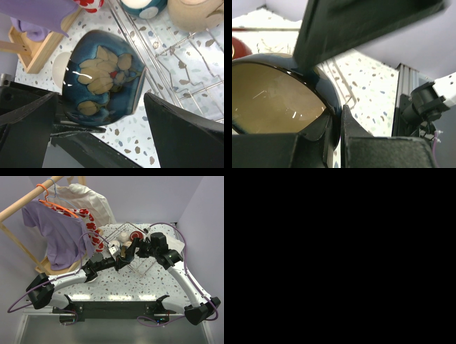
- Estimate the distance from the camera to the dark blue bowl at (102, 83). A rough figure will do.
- 153 millimetres
